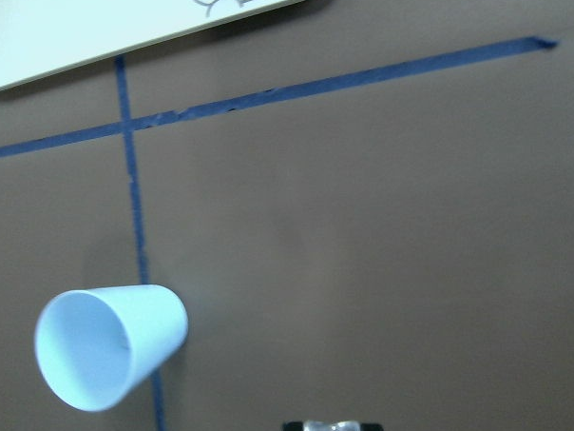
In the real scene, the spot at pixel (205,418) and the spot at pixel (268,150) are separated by 21.6 centimetres, point to point.
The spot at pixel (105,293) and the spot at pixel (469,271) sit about 24.1 centimetres from each other.
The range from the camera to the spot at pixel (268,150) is 33.0 centimetres.
